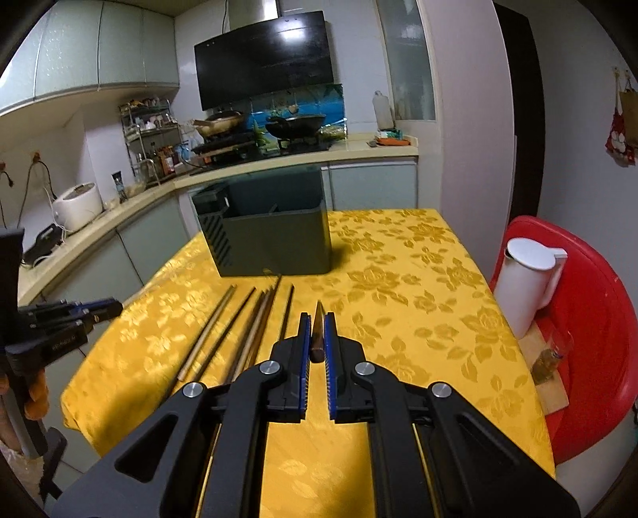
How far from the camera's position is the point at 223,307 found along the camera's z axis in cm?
36.6

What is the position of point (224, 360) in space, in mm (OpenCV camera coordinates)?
(-116, 124, 275)

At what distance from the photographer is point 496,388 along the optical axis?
18.1 cm

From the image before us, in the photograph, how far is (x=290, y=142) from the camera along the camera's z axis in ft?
4.06

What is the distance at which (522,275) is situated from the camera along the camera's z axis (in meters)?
0.39

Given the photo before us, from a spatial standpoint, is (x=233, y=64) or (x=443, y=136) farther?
(x=233, y=64)

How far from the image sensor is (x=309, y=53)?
102.8cm

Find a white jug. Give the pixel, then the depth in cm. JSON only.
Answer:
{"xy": [526, 283], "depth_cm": 38.3}

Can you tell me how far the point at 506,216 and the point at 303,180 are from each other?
33.53 inches

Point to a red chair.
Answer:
[590, 319]

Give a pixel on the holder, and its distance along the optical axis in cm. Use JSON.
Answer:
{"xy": [271, 235], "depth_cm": 37.6}

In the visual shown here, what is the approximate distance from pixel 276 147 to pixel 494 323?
156.5cm

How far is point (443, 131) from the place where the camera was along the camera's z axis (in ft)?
2.06

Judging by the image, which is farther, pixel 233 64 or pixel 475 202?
pixel 233 64

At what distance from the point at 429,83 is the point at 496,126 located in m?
0.28

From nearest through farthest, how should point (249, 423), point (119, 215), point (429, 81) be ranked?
1. point (249, 423)
2. point (429, 81)
3. point (119, 215)

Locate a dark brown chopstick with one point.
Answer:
[318,335]

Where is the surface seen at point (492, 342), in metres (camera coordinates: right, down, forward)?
(0.214, 0.099, 0.231)

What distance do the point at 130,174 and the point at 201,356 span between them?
146.7 centimetres

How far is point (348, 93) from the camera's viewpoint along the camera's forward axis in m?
1.25

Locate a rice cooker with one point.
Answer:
[78,207]

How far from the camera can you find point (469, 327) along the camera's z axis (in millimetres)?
261
